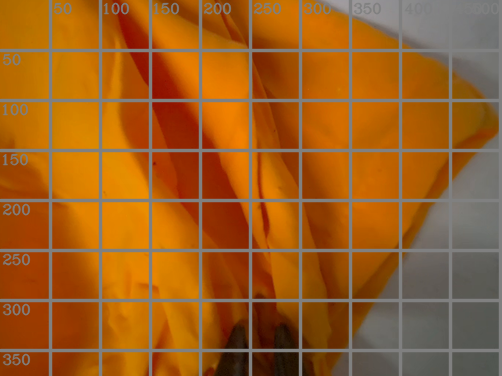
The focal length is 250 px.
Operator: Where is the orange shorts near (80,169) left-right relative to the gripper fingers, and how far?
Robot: The side offset from the fingertips to the orange shorts near (80,169) works out to 8.1 centimeters to the left.
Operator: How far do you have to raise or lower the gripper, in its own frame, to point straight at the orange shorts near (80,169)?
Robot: For the arm to point straight at the orange shorts near (80,169), its up/down shift in the gripper's own frame is 4.6 centimeters up.
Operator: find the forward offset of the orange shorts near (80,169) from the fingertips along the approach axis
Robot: Ignoring sideways offset, the orange shorts near (80,169) are ahead of the fingertips along the tool axis by 4.5 centimeters.
